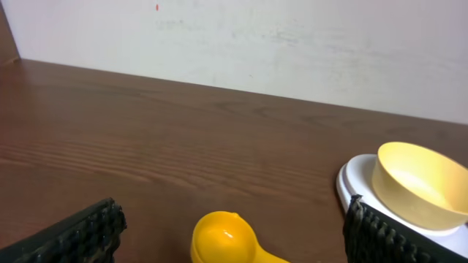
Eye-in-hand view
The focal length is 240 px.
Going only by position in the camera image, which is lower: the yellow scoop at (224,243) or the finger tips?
the yellow scoop at (224,243)

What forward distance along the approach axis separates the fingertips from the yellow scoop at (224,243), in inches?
3.8 in

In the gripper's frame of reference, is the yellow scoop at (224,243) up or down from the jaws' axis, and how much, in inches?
5.5 in down

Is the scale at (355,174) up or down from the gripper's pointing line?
down

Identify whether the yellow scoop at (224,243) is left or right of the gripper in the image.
left

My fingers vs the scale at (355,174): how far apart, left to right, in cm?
16.8 cm right

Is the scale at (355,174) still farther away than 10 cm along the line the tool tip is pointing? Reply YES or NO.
YES

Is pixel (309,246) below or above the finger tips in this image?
below

